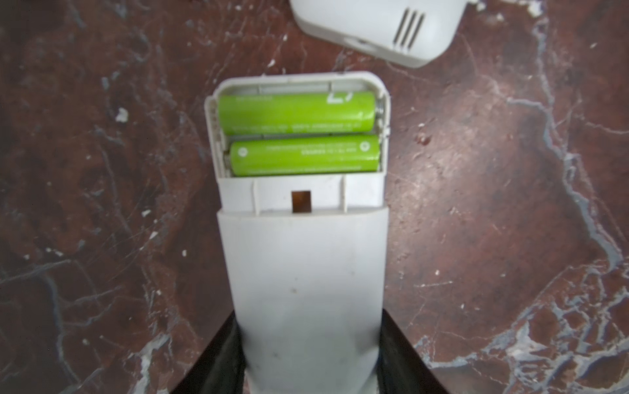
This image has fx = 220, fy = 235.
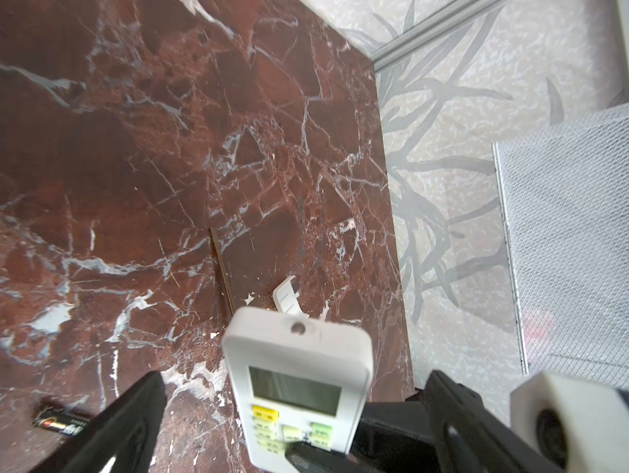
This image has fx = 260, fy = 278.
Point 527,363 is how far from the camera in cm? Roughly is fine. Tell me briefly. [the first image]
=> Point 527,363 is at a depth of 12 cm.
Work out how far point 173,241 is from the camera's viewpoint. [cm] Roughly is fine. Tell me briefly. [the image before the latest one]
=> The range from the camera to point 173,241 is 11 cm.
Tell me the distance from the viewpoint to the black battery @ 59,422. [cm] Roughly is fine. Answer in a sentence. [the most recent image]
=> The camera sees the black battery @ 59,422 at a depth of 15 cm.
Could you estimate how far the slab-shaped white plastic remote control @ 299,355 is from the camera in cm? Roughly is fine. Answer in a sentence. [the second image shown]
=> The slab-shaped white plastic remote control @ 299,355 lies at roughly 9 cm from the camera.
